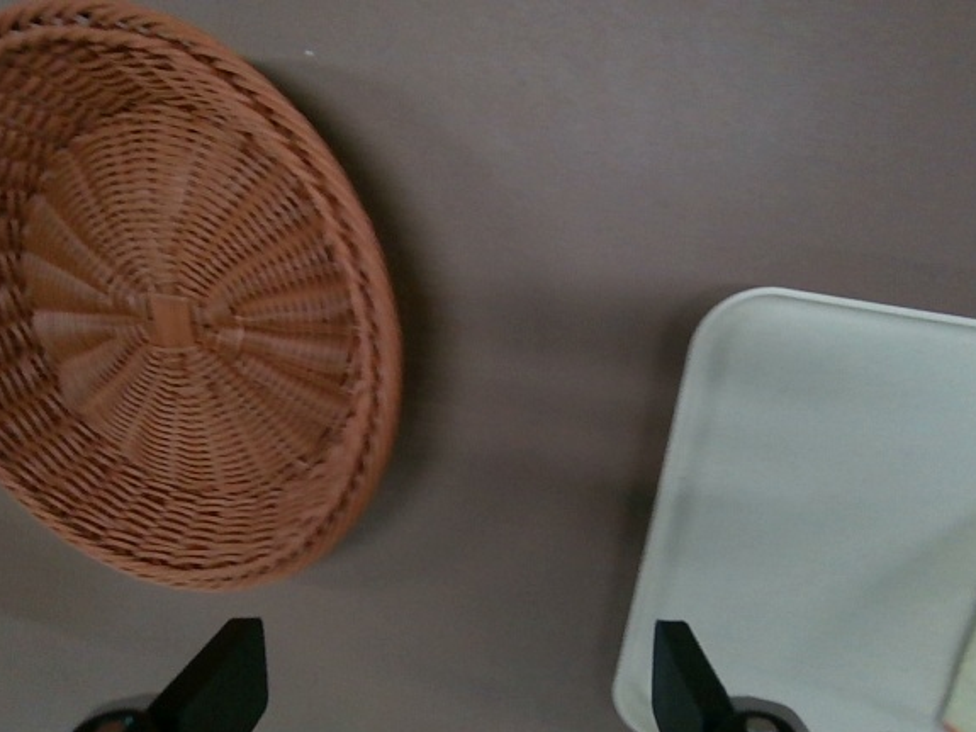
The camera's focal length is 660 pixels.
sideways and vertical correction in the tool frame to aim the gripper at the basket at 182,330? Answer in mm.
left: 170 millimetres, up: 66 millimetres
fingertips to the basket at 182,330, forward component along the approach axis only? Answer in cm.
21.4 centimetres
